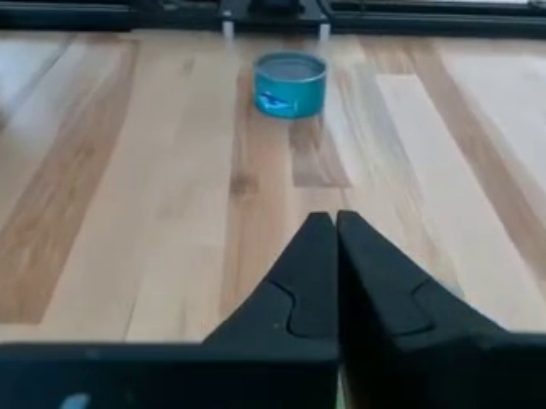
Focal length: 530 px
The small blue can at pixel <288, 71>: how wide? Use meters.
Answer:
0.060 m.
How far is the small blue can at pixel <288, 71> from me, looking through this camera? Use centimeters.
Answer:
45.9 cm.
